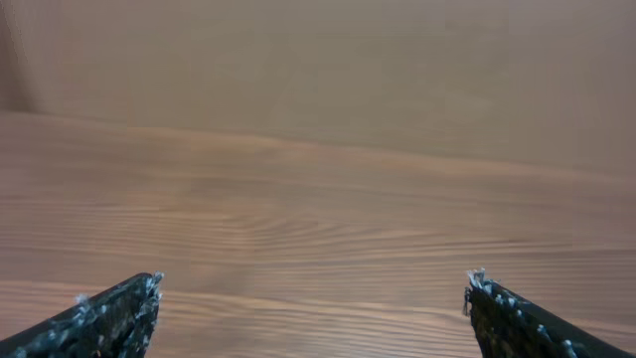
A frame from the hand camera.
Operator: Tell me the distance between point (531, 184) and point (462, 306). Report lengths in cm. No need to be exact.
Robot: 36 centimeters
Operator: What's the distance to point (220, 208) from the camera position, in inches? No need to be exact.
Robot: 16 inches
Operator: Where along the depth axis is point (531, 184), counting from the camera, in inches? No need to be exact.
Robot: 22 inches
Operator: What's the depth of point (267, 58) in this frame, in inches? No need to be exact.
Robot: 22 inches
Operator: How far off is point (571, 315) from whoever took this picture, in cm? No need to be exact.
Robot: 32 centimeters
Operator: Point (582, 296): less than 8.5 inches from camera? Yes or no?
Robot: no
